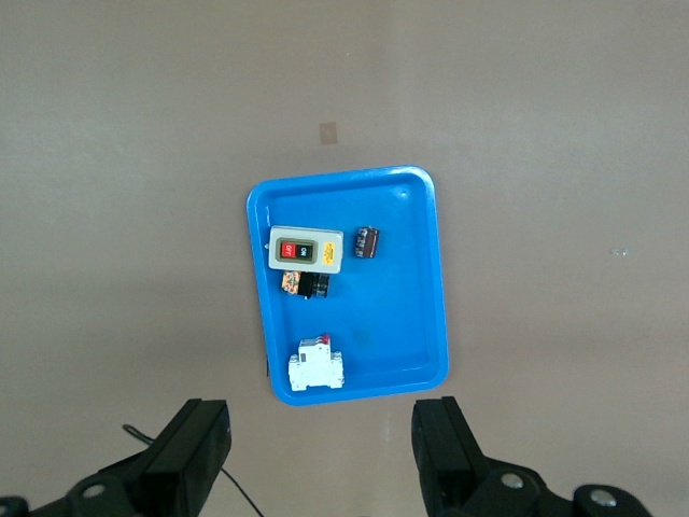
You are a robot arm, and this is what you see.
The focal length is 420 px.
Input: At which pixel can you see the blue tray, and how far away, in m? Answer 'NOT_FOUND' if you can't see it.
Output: (258,206), 0.579 meters
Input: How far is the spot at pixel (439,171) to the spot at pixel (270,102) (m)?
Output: 0.260 meters
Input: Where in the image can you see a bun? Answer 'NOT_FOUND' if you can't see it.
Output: NOT_FOUND
